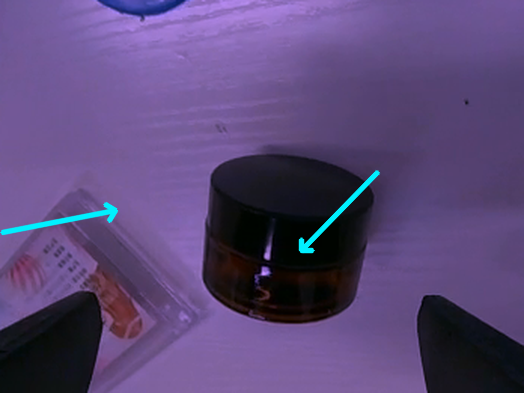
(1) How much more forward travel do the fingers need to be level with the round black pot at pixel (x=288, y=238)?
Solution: 1.1 centimetres.
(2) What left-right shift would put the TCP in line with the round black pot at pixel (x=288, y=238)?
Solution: From here, 0.8 centimetres to the right.
